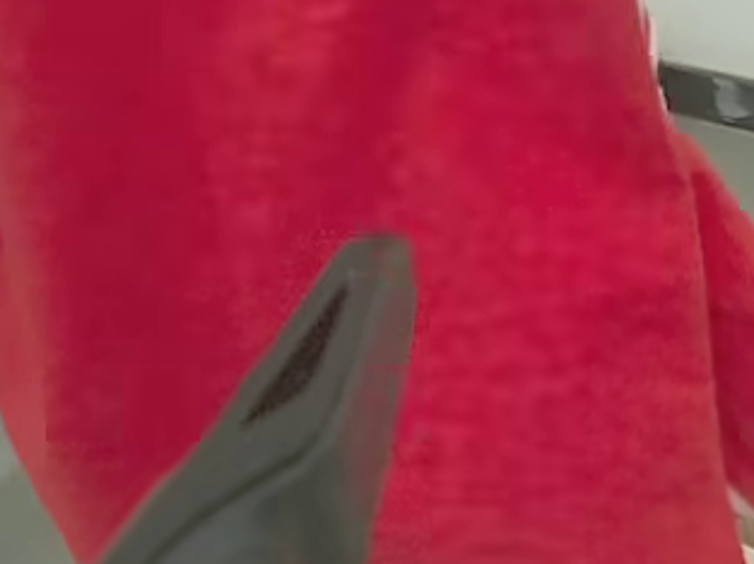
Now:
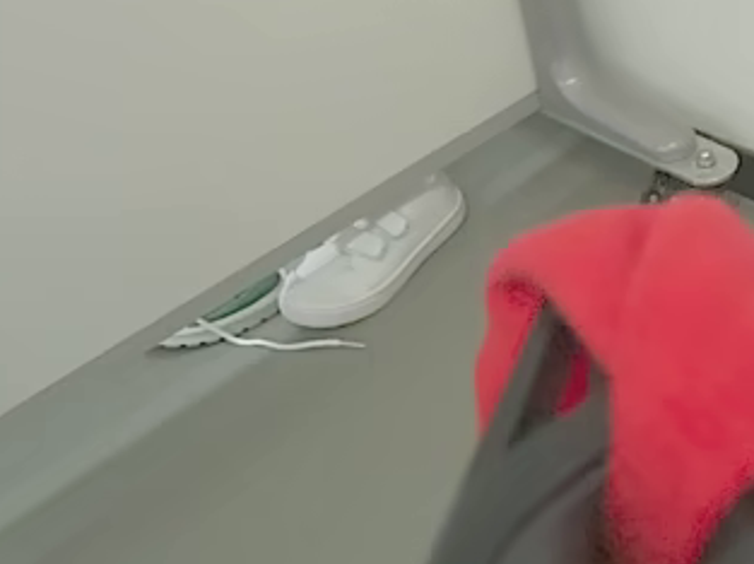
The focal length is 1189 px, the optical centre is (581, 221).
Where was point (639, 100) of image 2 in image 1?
hidden
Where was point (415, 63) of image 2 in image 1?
hidden
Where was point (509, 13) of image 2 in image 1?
out of view
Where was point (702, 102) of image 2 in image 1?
hidden
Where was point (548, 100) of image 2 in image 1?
hidden
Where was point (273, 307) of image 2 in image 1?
hidden
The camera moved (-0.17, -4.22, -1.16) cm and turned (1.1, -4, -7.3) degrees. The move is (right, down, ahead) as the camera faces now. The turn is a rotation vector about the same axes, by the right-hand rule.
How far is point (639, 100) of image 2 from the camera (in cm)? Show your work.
Match in image 1: hidden, so can't triangulate
Depth ≈ 97.0 cm
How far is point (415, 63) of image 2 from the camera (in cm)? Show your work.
Match in image 1: hidden, so can't triangulate
Depth ≈ 88.4 cm
